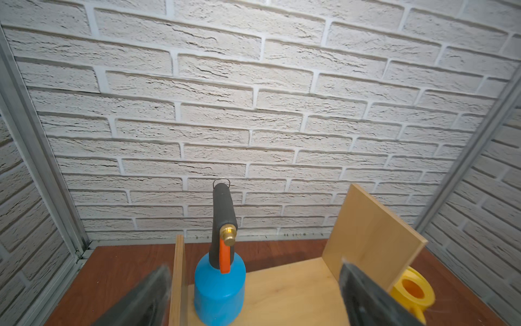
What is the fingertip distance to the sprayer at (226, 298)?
9.8 inches
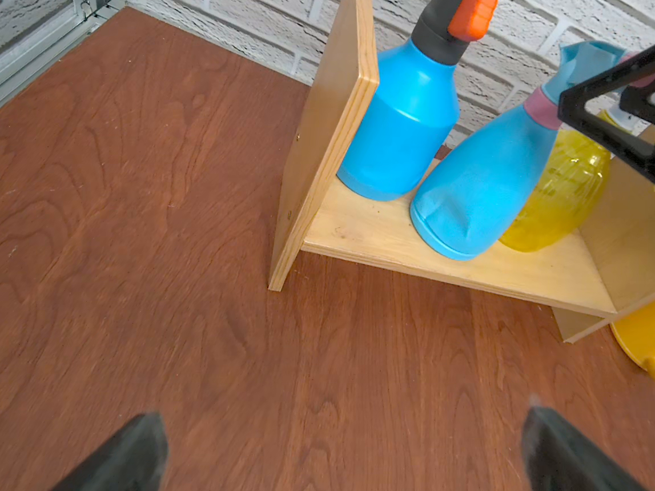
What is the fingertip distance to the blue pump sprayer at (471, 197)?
9.8 inches
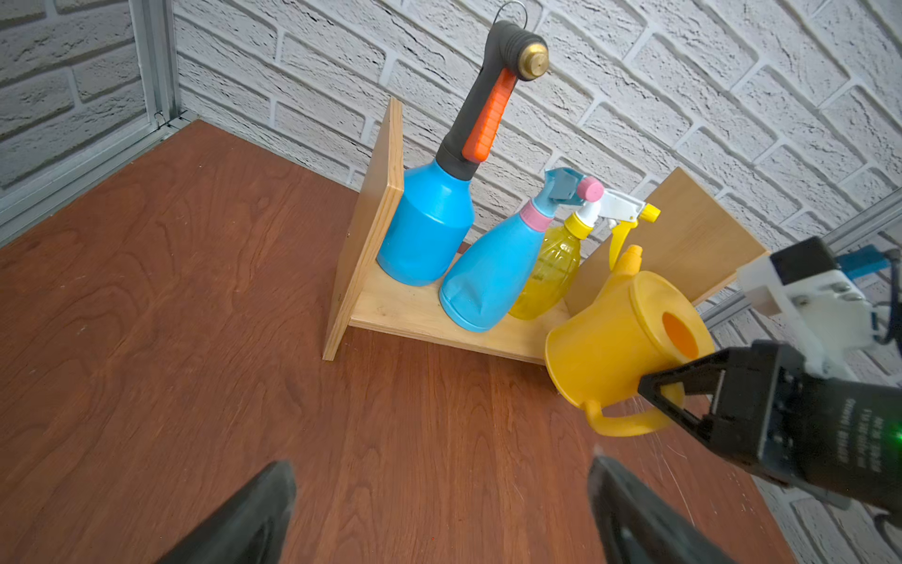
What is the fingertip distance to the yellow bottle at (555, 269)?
12.7 inches
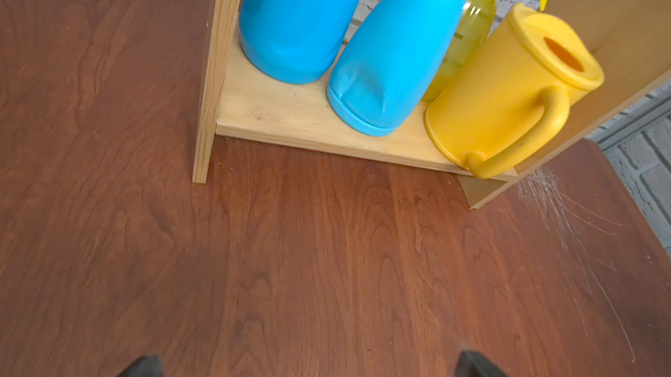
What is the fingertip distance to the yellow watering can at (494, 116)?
10.8 inches
